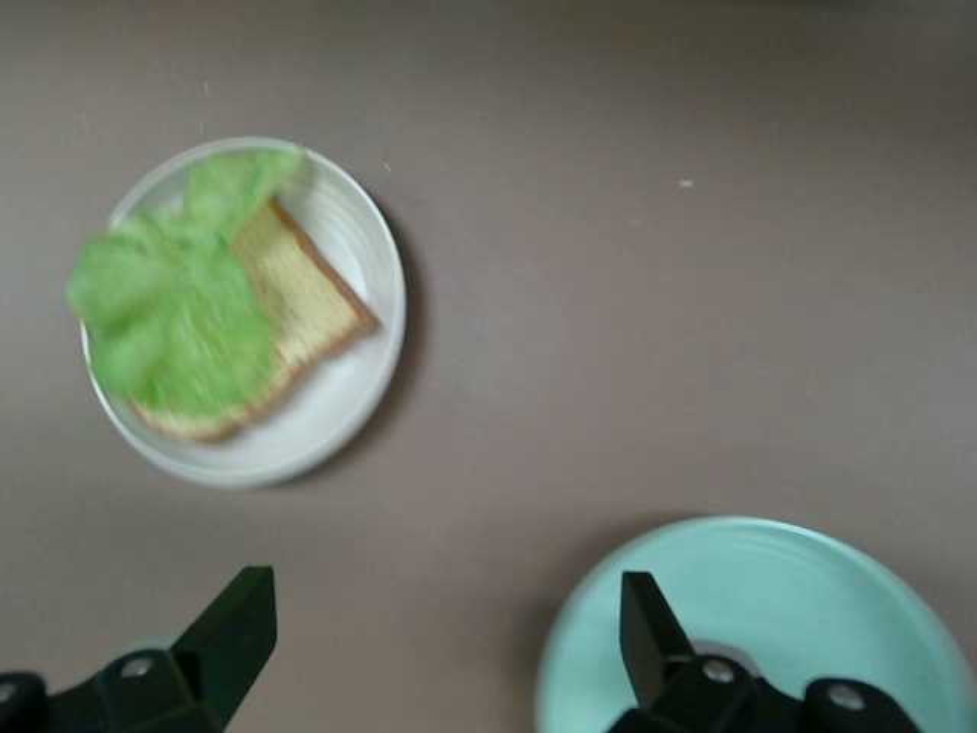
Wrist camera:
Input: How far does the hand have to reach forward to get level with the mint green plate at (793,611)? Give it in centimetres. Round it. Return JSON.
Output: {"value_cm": 13}
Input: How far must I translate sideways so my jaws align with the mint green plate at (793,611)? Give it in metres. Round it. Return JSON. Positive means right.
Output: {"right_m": 0.17}
